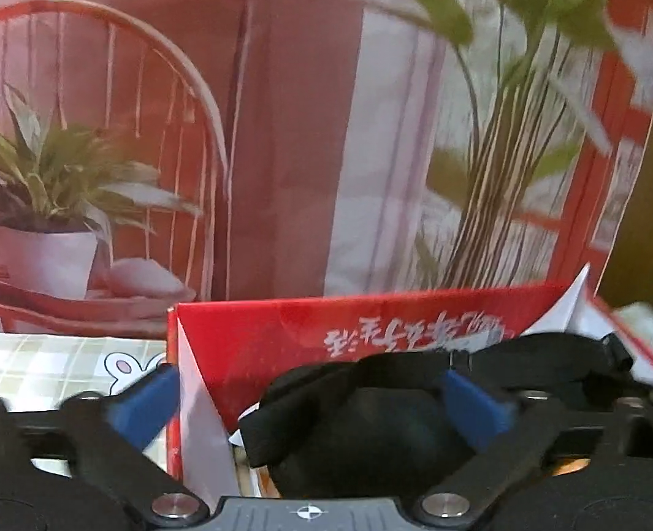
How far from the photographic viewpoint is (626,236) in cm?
55.1

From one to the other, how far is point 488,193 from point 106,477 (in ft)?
1.606

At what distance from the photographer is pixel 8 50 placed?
0.343 meters

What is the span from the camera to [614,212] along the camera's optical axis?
1.704ft

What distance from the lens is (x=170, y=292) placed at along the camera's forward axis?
507 millimetres

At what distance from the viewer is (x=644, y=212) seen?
53.9 cm

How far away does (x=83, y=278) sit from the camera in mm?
479

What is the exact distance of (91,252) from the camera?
1.528 feet

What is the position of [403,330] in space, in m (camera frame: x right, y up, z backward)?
(0.050, -0.042, -0.296)

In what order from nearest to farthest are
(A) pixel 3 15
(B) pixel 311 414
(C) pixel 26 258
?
(B) pixel 311 414 < (A) pixel 3 15 < (C) pixel 26 258

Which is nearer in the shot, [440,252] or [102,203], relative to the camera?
[102,203]

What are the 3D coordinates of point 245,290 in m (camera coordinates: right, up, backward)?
(-0.093, -0.029, -0.521)

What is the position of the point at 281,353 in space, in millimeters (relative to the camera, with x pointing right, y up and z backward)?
(-27, -54, -279)

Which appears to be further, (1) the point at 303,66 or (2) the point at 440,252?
(2) the point at 440,252

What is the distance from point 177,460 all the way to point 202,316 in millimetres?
103

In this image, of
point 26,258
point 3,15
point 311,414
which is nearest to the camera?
point 311,414

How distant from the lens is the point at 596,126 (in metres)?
0.457

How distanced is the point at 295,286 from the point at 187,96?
0.796 feet

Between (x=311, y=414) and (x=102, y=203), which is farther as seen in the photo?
(x=102, y=203)

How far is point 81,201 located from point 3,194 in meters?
0.102

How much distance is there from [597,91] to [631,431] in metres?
0.492

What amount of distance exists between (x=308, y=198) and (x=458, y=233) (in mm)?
177

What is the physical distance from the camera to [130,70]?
380mm
